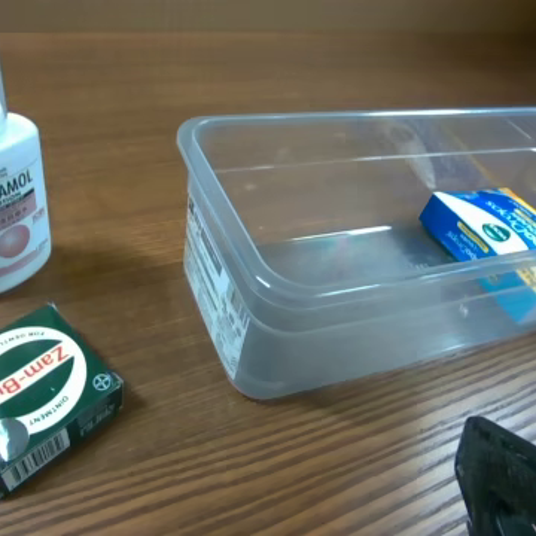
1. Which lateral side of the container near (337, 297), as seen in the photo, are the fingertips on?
left
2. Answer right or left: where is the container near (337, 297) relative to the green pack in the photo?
right
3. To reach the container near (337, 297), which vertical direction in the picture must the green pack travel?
up
